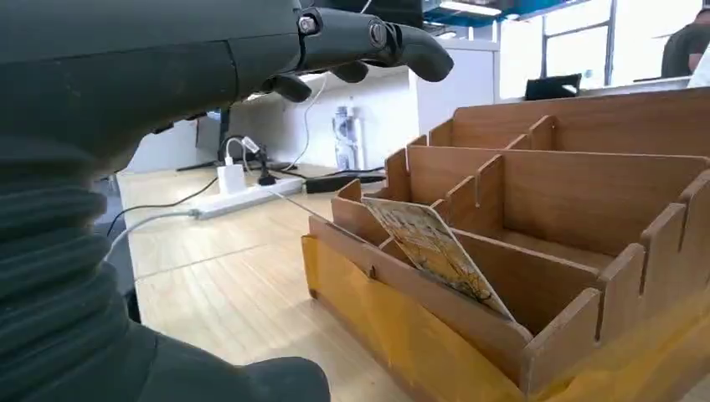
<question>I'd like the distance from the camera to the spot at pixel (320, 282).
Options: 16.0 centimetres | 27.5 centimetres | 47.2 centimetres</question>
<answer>27.5 centimetres</answer>
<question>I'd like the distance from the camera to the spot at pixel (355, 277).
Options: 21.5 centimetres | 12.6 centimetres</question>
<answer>21.5 centimetres</answer>
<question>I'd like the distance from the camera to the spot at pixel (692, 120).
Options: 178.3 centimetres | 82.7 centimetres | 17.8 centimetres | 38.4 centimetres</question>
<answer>17.8 centimetres</answer>
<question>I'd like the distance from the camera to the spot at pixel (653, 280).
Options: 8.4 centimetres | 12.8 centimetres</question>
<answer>12.8 centimetres</answer>
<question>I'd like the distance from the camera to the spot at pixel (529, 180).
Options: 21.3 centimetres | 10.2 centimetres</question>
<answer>21.3 centimetres</answer>
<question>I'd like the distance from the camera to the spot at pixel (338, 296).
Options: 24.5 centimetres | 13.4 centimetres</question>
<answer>24.5 centimetres</answer>
